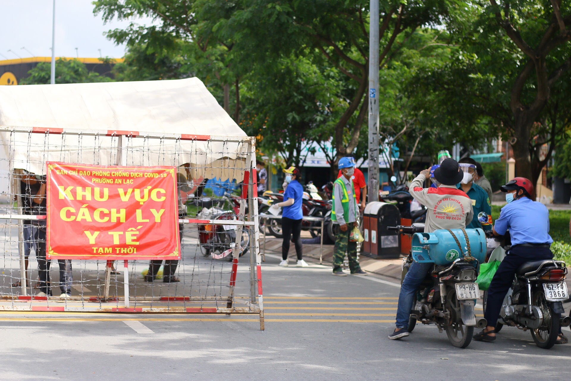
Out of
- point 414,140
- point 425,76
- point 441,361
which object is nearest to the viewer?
point 441,361

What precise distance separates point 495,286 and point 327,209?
8856mm

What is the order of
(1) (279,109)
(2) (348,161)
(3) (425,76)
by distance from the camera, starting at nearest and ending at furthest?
(2) (348,161) → (3) (425,76) → (1) (279,109)

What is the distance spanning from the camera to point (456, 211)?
593cm

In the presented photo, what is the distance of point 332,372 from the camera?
495 cm

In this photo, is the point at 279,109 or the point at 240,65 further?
the point at 279,109

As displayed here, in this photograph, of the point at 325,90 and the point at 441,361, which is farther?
the point at 325,90

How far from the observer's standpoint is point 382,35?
49.2ft

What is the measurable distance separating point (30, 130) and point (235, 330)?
292 cm

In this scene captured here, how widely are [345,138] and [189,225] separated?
964cm

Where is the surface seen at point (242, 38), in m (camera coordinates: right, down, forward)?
(-0.98, -3.44, 14.05)

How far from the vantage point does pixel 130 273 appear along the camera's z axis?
999 centimetres

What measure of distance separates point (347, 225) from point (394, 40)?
8.08m

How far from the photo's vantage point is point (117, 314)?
23.2 feet

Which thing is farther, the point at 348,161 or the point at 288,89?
the point at 288,89

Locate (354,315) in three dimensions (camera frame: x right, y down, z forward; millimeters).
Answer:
(819, 1492, 7371)

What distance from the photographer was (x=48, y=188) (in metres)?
6.20

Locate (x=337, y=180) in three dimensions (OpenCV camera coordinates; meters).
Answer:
(0.85, -0.16, 10.17)

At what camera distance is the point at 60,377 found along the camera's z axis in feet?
15.0

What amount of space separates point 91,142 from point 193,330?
276 cm

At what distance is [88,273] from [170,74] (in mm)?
22169

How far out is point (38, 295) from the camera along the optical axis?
285 inches

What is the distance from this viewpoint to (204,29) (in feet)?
52.7
